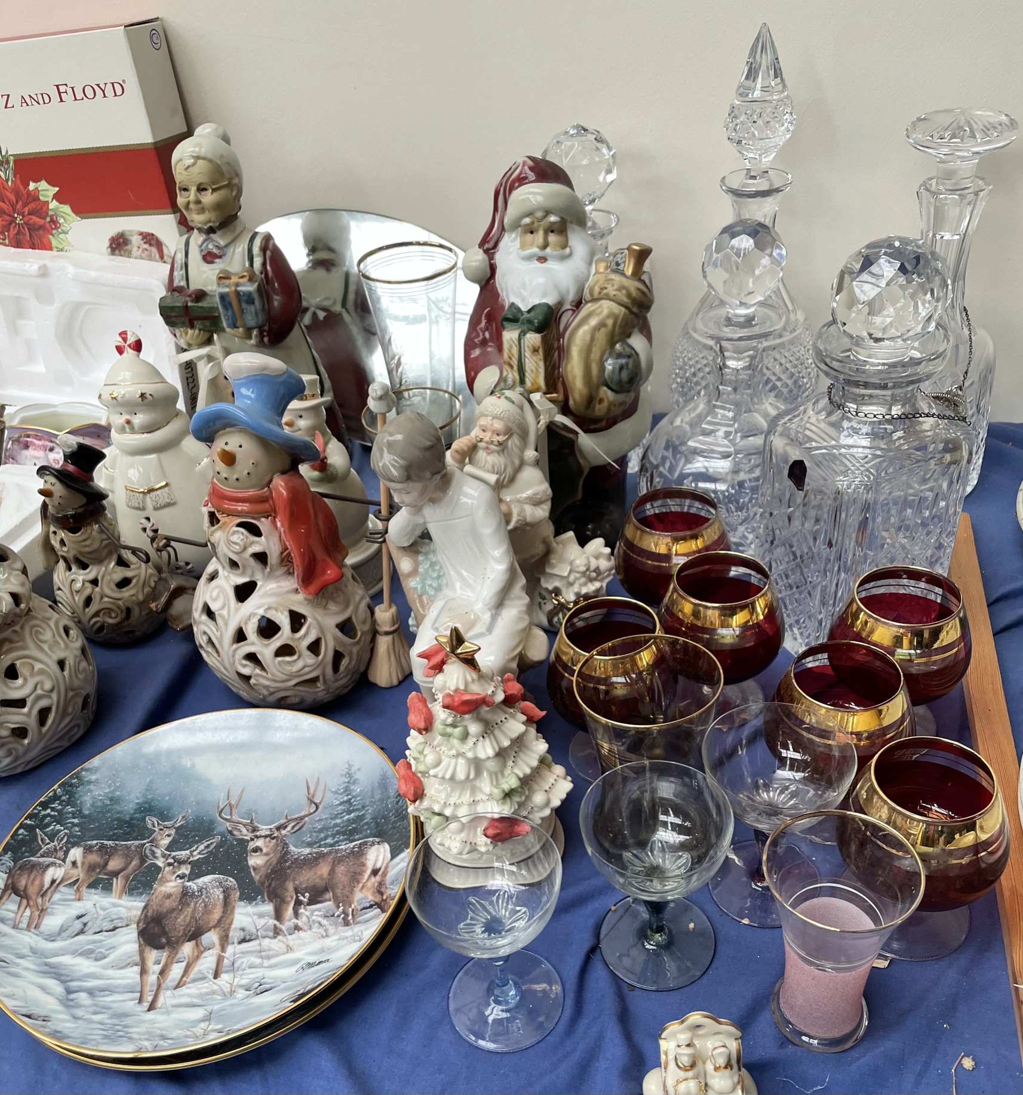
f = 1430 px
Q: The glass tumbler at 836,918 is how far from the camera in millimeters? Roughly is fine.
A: 650
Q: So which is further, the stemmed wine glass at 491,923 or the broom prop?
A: broom prop
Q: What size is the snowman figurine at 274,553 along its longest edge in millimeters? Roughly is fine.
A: 196
